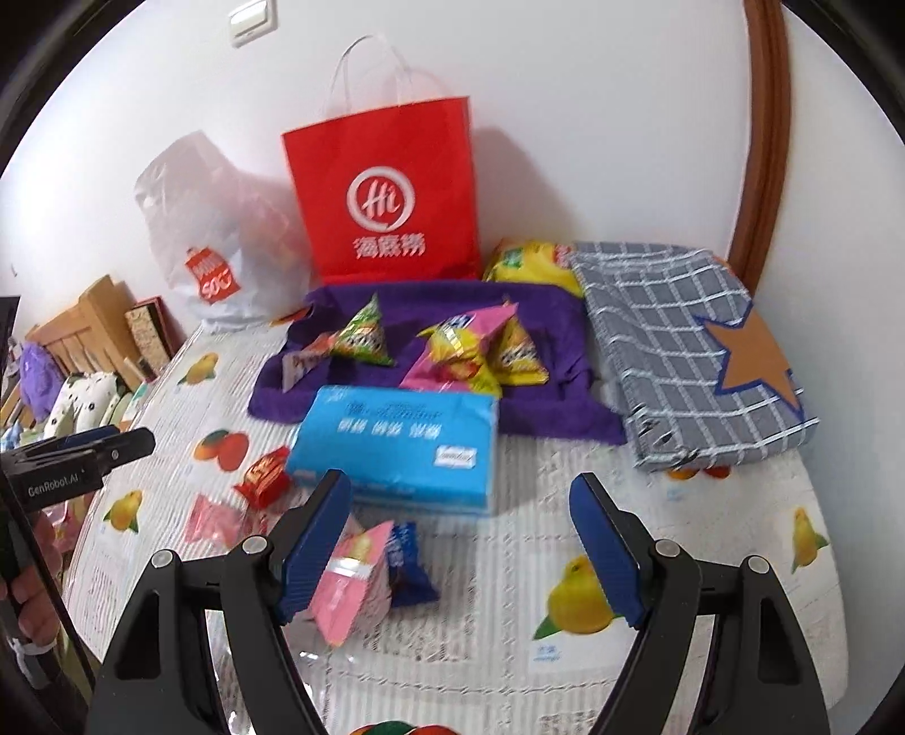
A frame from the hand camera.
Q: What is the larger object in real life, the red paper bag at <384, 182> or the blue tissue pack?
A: the red paper bag
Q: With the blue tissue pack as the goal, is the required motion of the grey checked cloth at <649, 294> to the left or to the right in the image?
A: left
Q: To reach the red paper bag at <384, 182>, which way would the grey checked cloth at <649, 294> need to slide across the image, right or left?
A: left
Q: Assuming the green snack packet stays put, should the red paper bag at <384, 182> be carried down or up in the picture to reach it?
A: down
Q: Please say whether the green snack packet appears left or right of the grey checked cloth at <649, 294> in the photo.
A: left
